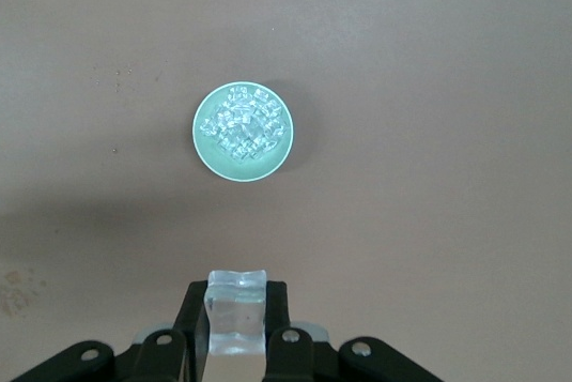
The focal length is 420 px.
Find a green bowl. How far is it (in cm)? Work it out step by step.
Location: (251, 170)
Edges: (192, 131), (293, 131)
Apparent size = 293 − 192 = 101 px
True size ≈ 13.5 cm
Distance from the camera = focal length × true size ÷ apparent size = 420 × 13.5 ÷ 101 = 56.1 cm
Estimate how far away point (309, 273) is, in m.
0.64
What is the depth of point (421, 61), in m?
0.57
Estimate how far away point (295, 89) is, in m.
0.59
